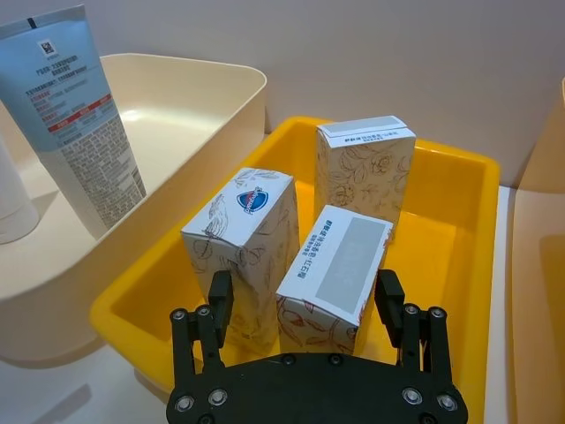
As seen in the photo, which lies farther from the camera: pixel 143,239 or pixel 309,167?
pixel 309,167
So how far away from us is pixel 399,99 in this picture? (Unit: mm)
approximately 353 mm
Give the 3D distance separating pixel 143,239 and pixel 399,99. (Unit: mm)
approximately 279 mm
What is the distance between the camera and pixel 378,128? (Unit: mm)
approximately 234 mm
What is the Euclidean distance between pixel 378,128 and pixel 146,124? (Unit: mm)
approximately 345 mm
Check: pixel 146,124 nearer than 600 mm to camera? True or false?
true
